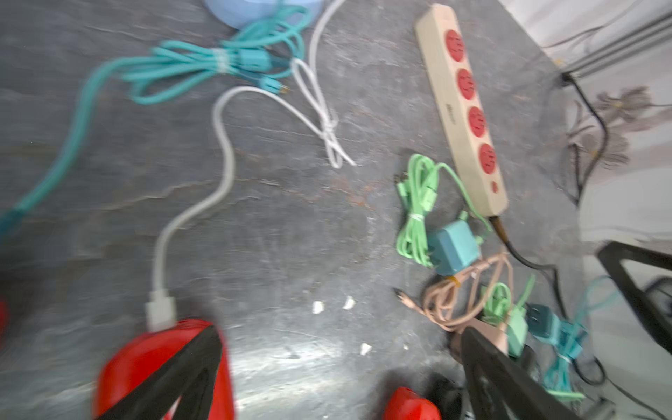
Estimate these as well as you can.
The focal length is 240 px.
lateral correction for the beige power strip located at 439,38	right
the beige power strip located at 439,38 depth estimate	27.3 centimeters
